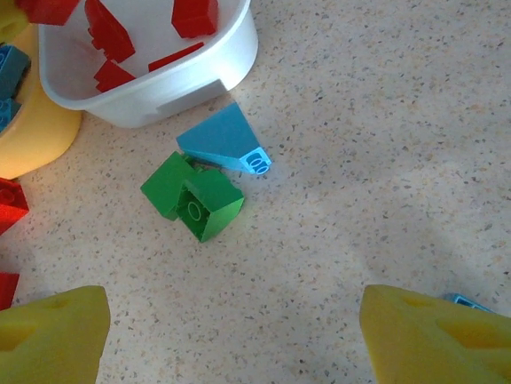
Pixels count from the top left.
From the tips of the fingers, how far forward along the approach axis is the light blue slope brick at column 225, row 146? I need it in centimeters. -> 14 centimeters.
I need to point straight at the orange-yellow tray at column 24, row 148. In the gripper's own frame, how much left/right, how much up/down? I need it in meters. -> 0.16 meters left and 0.03 meters down.
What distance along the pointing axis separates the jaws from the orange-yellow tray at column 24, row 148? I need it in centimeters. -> 18 centimeters.
